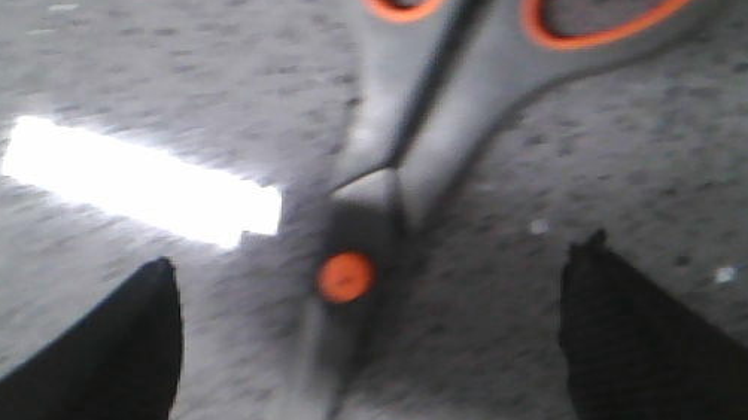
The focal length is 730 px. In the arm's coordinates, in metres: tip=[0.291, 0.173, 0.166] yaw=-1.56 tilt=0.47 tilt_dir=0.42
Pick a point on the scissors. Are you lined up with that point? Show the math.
Scissors: at (438, 84)
Spot straight below the gripper: (418, 267)
Gap right in the image ≈ 0.007 m
Gap up in the image ≈ 0.039 m
Image right, in the arm's axes = (cos(yaw), sin(yaw)) = (cos(-1.56), sin(-1.56)) = (0.011, -1.000)
Image up, in the arm's axes = (-sin(yaw), cos(yaw)) = (1.000, 0.011)
Move = gap right × image right + gap up × image up = 0.007 × (0.011, -1.000) + 0.039 × (1.000, 0.011) = (0.039, -0.007) m
Goal = tip + move = (0.291, 0.173) + (0.039, -0.007) = (0.330, 0.166) m
Distance to move = √(0.039² + (-0.007)²) = 0.040 m
Lined up (within 0.02 m)? 0.040 ≥ 0.02, so no
